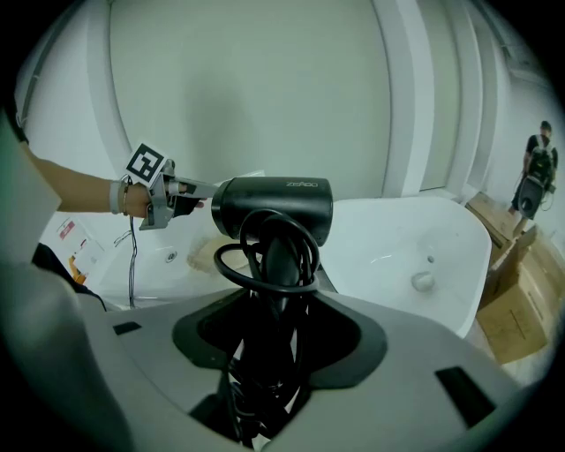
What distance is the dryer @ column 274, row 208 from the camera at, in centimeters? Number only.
12.0
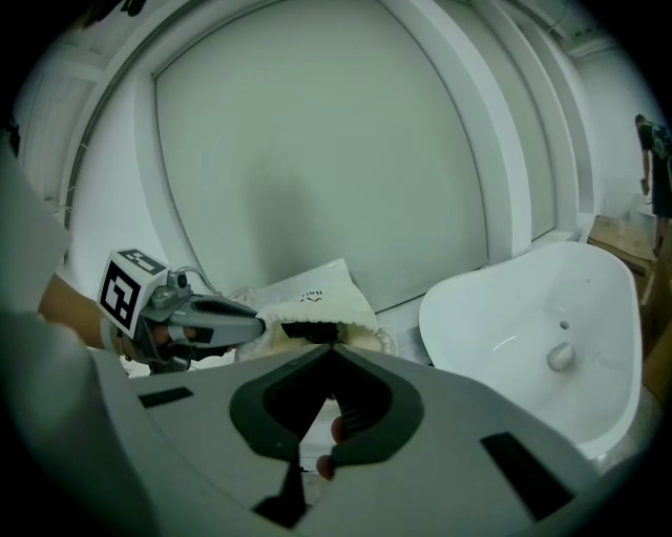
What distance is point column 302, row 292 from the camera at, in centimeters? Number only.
58.2
